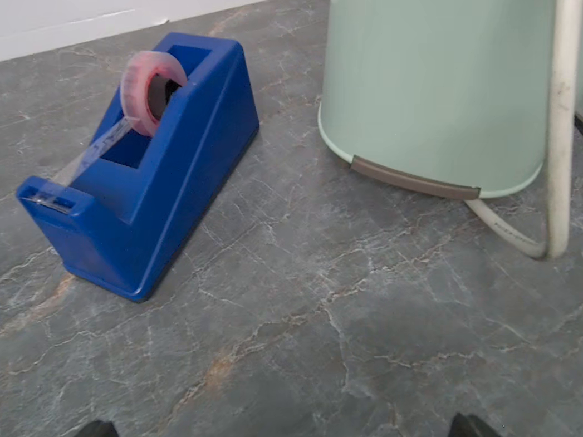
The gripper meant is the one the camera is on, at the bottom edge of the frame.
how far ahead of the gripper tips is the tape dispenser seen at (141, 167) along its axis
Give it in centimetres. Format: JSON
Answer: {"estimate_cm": 12.8}
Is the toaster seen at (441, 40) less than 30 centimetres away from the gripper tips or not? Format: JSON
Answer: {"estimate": true}
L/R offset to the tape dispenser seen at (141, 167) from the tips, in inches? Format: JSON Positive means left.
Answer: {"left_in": 3.1}
